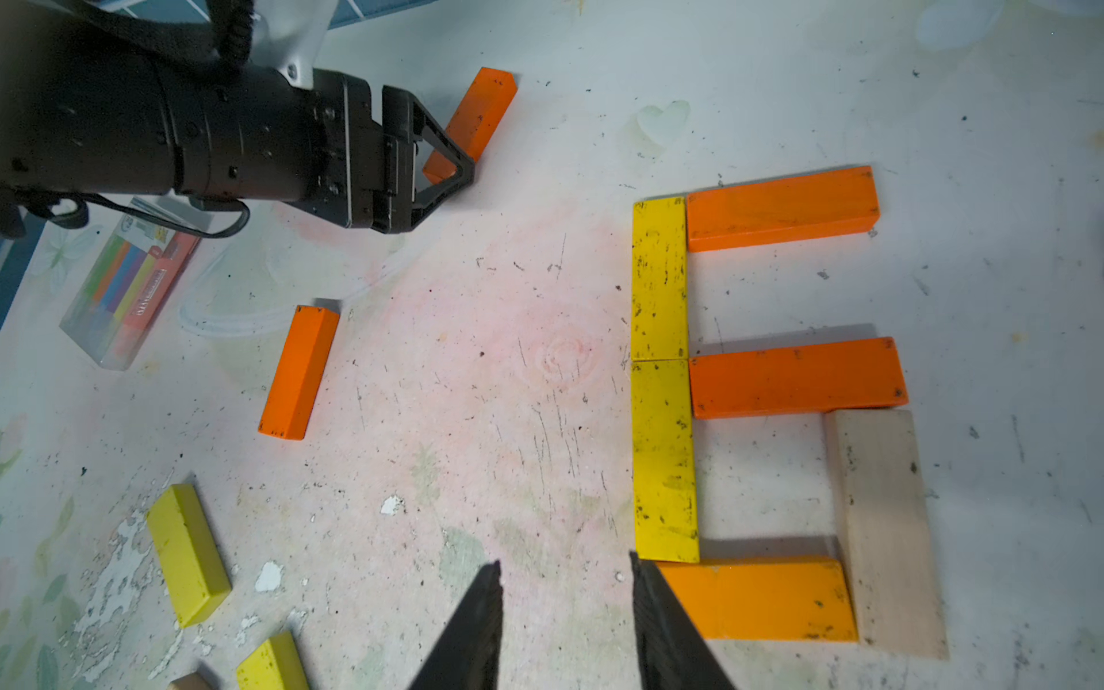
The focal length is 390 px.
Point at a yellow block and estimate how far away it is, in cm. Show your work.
Pixel: (197, 581)
Opposite edges: (165, 493), (208, 615)
Size in pixels = √((208 - 165)² + (615 - 493)²) = 129 px
True size ≈ 9.2 cm
Distance from the camera = focal length × true size / size in pixels = 390 × 9.2 / 129 = 27.8 cm
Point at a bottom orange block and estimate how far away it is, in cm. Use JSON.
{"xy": [753, 597], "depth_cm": 16.8}
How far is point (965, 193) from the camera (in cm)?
19.5
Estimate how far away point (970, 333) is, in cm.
18.0
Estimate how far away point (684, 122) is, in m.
0.25
